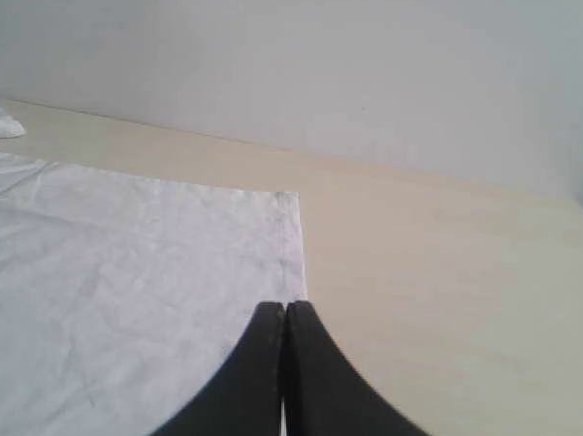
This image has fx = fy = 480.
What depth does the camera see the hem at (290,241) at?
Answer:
46.7 centimeters.
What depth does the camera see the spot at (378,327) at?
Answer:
39.4 centimeters.
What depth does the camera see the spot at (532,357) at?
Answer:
39.9 centimeters.
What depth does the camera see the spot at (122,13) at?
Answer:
56.0 centimeters.
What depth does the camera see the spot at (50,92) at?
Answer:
62.8 centimeters.
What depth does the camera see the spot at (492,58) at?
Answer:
56.7 centimeters.
